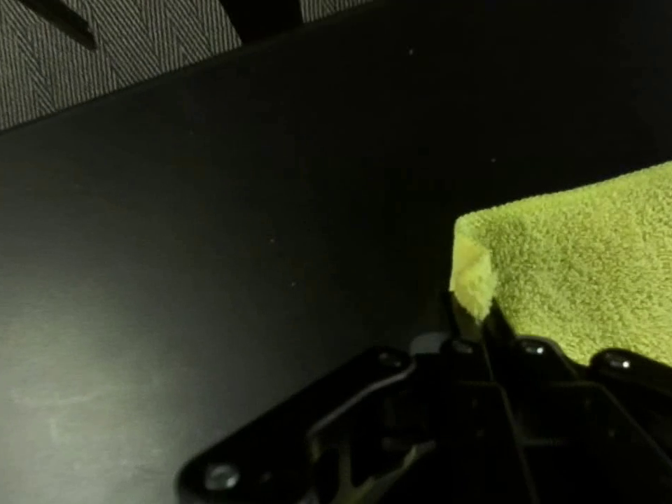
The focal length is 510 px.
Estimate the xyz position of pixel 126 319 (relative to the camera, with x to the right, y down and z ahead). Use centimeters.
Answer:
(-7.5, 2.4, 19.1)

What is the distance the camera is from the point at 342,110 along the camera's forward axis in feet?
0.594

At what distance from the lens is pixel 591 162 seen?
0.183 meters

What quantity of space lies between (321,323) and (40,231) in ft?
0.337

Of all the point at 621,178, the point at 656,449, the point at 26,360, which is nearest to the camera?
the point at 656,449

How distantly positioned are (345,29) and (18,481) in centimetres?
20.2

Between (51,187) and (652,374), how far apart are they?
7.53 inches

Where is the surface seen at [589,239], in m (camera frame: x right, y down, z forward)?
(0.085, -0.004, 0.167)

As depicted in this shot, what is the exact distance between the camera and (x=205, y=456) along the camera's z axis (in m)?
0.092

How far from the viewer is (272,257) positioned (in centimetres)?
18.8

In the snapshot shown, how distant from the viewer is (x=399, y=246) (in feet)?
0.612

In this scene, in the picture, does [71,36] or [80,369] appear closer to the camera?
[80,369]

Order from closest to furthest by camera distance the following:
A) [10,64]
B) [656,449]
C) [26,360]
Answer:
[656,449] < [26,360] < [10,64]

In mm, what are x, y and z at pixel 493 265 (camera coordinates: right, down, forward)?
(53, 5, 168)

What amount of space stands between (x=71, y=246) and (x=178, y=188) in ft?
0.139

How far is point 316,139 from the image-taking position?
182 mm

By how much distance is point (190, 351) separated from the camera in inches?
7.55

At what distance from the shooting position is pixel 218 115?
7.15 inches

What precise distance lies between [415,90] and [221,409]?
13.6 cm

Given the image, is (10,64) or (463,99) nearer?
(463,99)

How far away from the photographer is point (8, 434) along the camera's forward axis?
0.643 feet

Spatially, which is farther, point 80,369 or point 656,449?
point 80,369

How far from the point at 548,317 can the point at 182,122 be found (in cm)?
14.1
